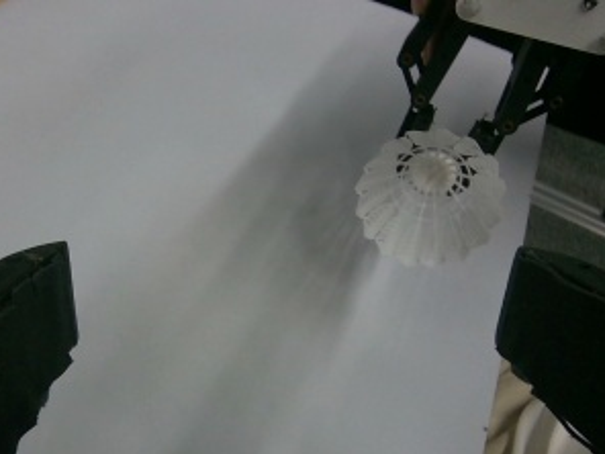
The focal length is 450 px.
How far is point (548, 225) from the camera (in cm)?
129.4
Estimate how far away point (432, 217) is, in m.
0.224
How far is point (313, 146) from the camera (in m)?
0.356
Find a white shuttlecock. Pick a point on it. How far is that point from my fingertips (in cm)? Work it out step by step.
Where the fingertips would meet: pixel (283, 275), depth ≈ 11.4 cm
White shuttlecock: pixel (417, 191), depth ≈ 22.5 cm
Ahead = object depth − fingertip depth = 22.5 − 11.4 = 11.1 cm
Right of the fingertips ≈ 7.8 cm
Down from the fingertips ≈ -3.5 cm
Total distance = √(ahead² + right² + down²) = √(11.1² + 7.8² + (-3.5)²) = 14.0 cm
